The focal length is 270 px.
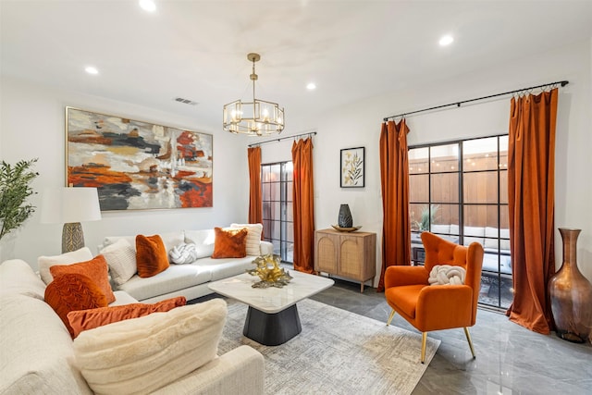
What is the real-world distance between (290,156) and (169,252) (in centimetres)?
264

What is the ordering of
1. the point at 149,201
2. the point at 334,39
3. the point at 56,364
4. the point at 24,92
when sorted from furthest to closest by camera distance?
1. the point at 149,201
2. the point at 24,92
3. the point at 334,39
4. the point at 56,364

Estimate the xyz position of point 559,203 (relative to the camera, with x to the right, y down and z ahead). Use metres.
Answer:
(2.60, 0.05, 2.72)

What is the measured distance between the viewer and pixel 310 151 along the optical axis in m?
4.73

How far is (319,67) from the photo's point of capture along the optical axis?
10.0 feet

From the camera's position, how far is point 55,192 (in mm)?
2652

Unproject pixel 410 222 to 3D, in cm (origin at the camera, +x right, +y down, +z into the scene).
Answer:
(154, 34, 370)

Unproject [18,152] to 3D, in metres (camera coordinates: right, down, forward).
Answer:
(-3.34, -0.55, 3.31)

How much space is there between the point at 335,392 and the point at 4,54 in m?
4.31

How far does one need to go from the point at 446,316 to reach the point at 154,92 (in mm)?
4199

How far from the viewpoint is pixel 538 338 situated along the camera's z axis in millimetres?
2543

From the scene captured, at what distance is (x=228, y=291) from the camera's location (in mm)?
2541

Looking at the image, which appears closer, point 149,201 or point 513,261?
point 513,261

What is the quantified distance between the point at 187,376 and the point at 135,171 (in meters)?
3.88

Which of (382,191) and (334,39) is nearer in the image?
(334,39)

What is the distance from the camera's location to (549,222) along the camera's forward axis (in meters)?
2.71

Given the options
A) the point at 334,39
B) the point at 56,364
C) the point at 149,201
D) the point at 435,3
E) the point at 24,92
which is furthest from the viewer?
the point at 149,201

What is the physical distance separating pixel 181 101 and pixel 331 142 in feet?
7.84

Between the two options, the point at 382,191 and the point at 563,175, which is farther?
the point at 382,191

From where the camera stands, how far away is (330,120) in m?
4.55

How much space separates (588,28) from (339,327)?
3528mm

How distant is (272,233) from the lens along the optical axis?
5.60 m

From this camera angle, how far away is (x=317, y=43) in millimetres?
2553
